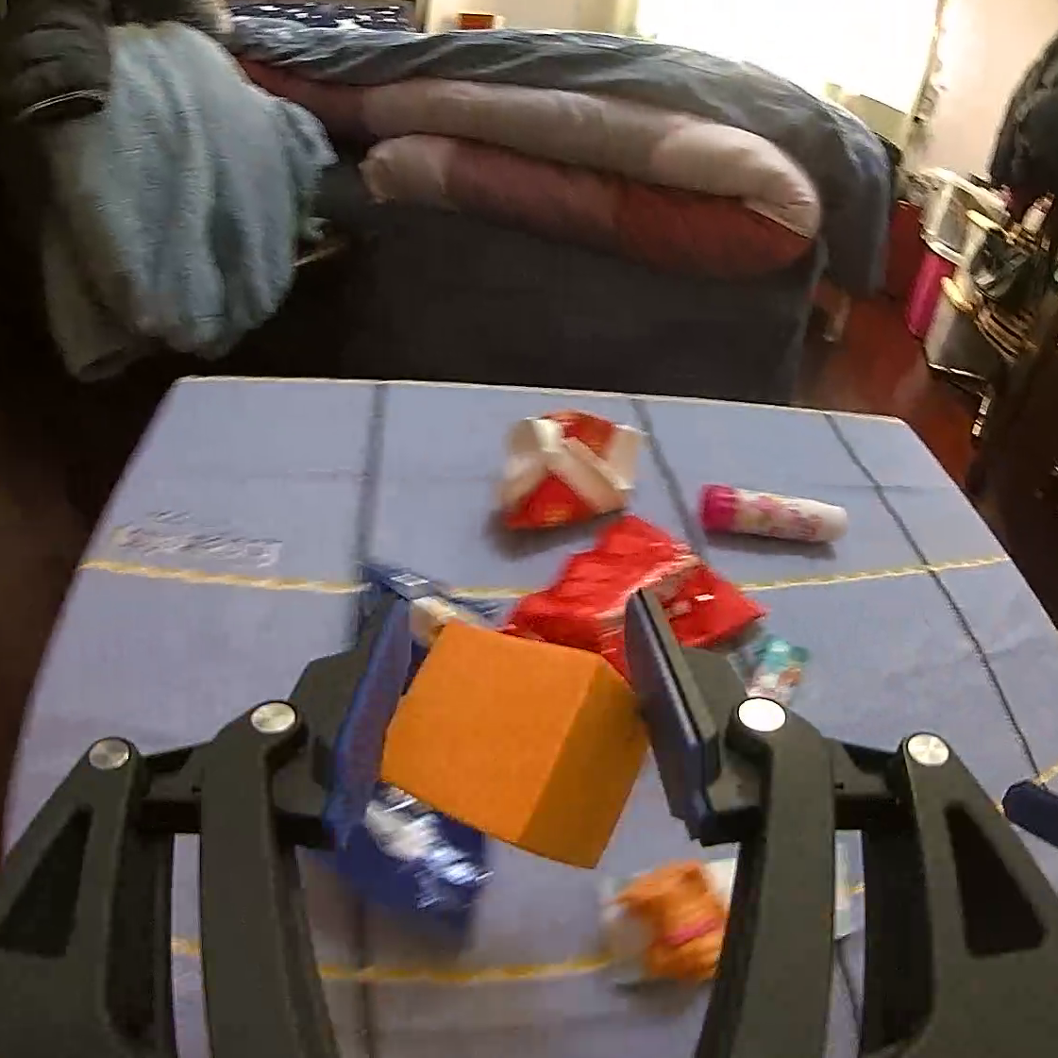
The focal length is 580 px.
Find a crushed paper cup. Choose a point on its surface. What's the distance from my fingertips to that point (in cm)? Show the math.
Where the fingertips would meet: pixel (519, 608), depth: about 13.1 cm
Crushed paper cup: pixel (573, 463), depth: about 27.3 cm
Ahead = object depth - fingertip depth = 27.3 - 13.1 = 14.2 cm
Right of the fingertips: about 2.5 cm
Down from the fingertips: about -3.1 cm
Total distance = sqrt(ahead^2 + right^2 + down^2) = sqrt(14.2^2 + 2.5^2 + (-3.1)^2) = 14.7 cm
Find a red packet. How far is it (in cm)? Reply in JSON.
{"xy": [578, 612], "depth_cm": 21.9}
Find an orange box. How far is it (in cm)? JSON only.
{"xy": [515, 736], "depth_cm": 9.5}
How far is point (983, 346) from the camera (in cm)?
157.9
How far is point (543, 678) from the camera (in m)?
0.100
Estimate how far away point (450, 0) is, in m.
2.381
